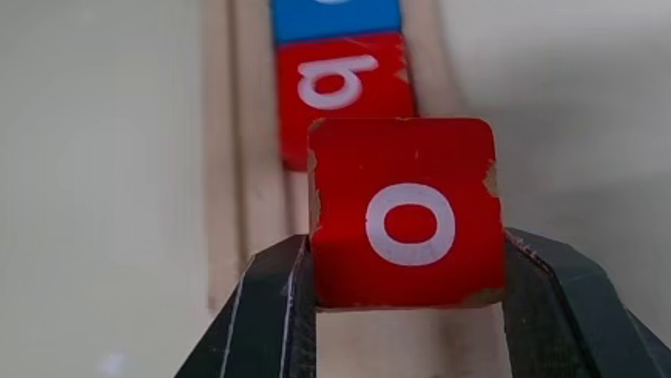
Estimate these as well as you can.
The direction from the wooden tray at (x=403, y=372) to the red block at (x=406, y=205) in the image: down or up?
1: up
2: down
1

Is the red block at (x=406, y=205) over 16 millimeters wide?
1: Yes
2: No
1

